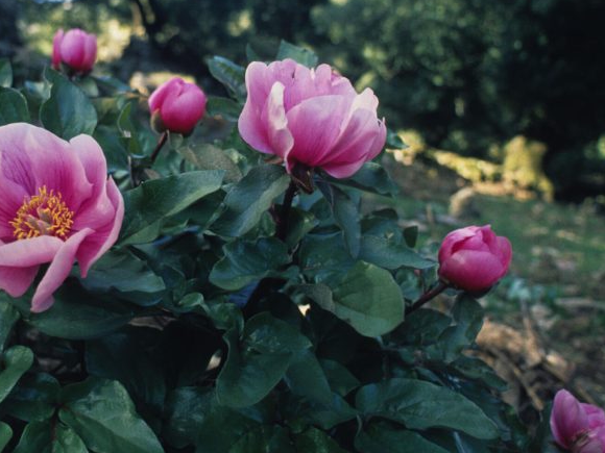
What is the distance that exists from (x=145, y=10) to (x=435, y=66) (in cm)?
853

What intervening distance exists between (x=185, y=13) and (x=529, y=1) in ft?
29.0

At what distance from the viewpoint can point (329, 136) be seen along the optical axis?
84cm

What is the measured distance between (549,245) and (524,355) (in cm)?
338

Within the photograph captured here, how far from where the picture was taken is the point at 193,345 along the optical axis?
3.37 feet

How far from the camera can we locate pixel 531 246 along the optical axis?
537 cm

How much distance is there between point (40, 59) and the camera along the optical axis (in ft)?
19.8

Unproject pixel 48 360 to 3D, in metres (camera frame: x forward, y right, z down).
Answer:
(1.68, -0.74, 0.40)

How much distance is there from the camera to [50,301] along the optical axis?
0.68m

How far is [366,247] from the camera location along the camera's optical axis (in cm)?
99

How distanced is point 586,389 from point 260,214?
7.16 feet

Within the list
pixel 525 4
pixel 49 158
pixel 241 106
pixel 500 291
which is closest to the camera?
pixel 49 158

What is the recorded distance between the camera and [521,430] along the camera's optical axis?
48.8 inches

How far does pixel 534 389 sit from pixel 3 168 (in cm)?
212

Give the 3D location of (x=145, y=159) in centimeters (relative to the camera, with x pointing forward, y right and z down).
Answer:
(111, -30, -13)

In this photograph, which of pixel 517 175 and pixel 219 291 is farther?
pixel 517 175

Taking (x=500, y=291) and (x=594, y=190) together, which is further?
(x=594, y=190)

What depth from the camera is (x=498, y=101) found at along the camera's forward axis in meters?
10.9

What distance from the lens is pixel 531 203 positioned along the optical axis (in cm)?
890

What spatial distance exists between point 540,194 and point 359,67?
4571mm

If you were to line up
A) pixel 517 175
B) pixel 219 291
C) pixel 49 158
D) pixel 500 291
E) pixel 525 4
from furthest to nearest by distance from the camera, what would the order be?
pixel 517 175, pixel 525 4, pixel 500 291, pixel 219 291, pixel 49 158

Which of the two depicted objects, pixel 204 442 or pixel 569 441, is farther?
pixel 569 441

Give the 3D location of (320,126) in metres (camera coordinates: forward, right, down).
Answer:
(0.83, 0.02, -0.14)
